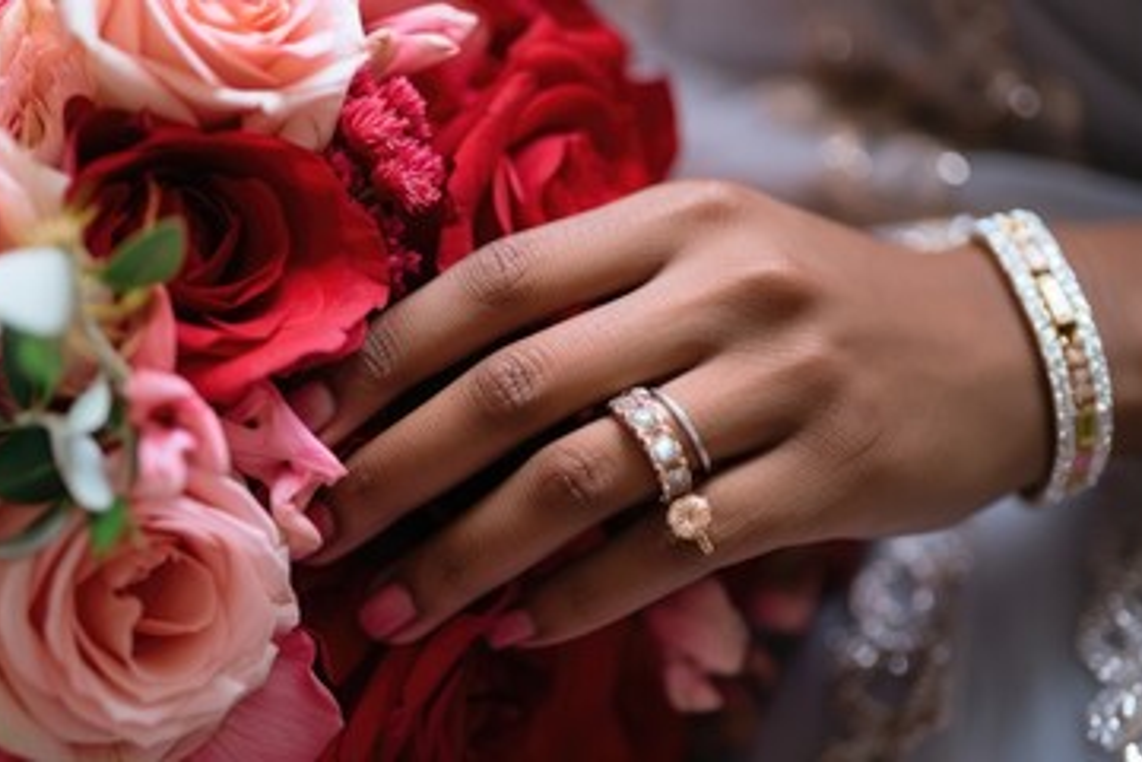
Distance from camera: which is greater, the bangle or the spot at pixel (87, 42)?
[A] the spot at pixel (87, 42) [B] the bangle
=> B
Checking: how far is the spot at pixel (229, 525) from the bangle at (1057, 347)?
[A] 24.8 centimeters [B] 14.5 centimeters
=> A
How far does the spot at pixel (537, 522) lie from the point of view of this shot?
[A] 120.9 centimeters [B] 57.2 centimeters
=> B
